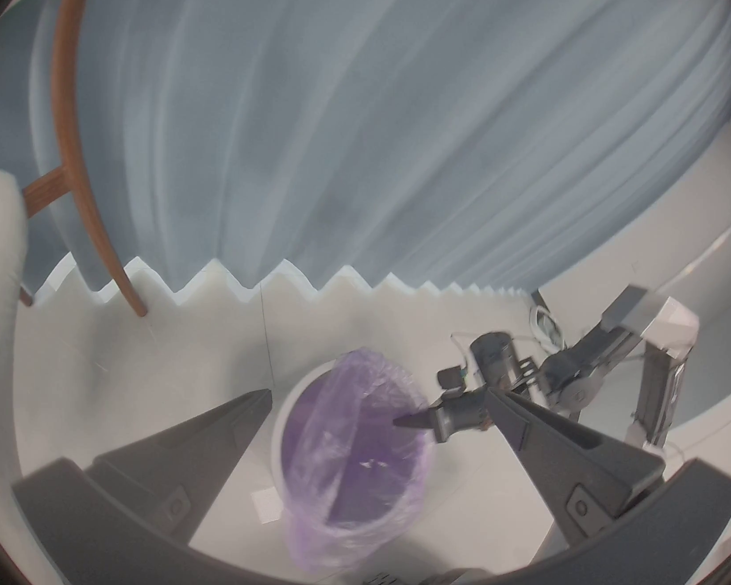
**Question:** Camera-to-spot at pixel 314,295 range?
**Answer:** 706 millimeters.

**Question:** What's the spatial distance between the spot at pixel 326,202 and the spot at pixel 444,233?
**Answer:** 373 millimeters.

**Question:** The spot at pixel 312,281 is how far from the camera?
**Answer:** 670 millimeters.

